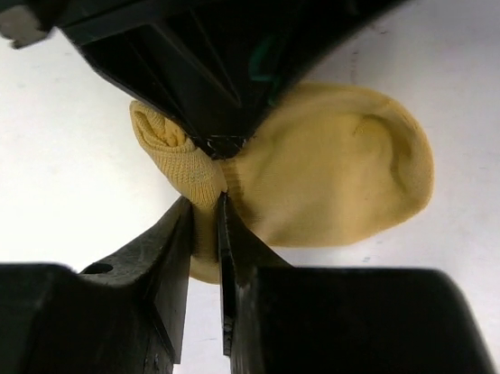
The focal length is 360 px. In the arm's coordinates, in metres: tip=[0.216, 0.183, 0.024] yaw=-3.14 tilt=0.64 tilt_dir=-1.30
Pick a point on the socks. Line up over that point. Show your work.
Socks: pixel (333, 171)
Where the gripper would land: (205, 204)
Offset right in the picture ≈ 0.051 m
Offset up in the picture ≈ 0.015 m
Picture right, in the arm's axes = (cos(yaw), sin(yaw)) = (cos(-3.14), sin(-3.14)) = (-1.000, -0.002)
Picture up, in the arm's axes = (-sin(yaw), cos(yaw)) = (0.002, -1.000)
Move = offset right × picture right + offset up × picture up = 0.051 × (-1.000, -0.002) + 0.015 × (0.002, -1.000) = (-0.051, -0.015) m
New position = tip + move = (0.216, 0.183) + (-0.051, -0.015) = (0.165, 0.168) m
Length of the move = √((-0.051)² + (-0.015)²) = 0.053 m
Lined up to begin with (within 0.02 m)? 0.053 ≥ 0.02, so no
